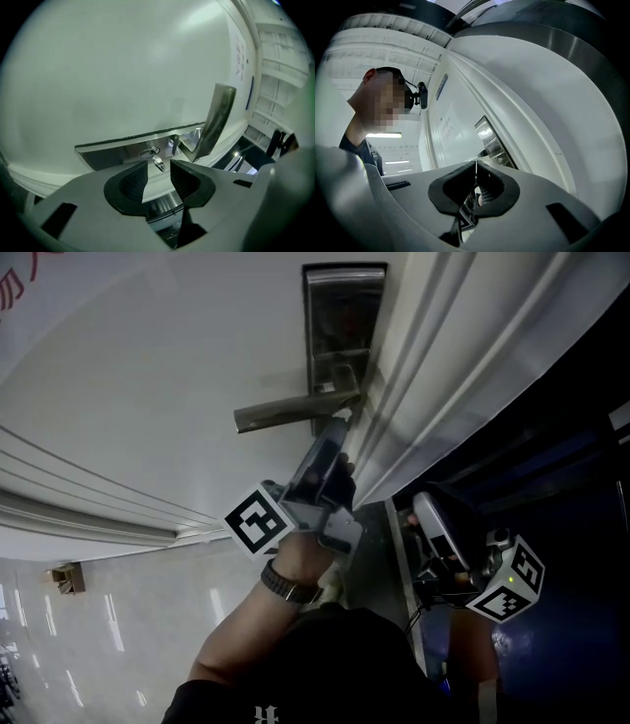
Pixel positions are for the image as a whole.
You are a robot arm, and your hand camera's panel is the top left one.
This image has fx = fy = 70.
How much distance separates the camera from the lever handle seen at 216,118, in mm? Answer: 72
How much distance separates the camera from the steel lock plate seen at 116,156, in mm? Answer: 100
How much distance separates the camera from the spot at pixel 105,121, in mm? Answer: 83
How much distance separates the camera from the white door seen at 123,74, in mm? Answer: 68
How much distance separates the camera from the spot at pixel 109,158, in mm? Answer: 96
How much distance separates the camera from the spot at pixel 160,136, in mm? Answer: 120
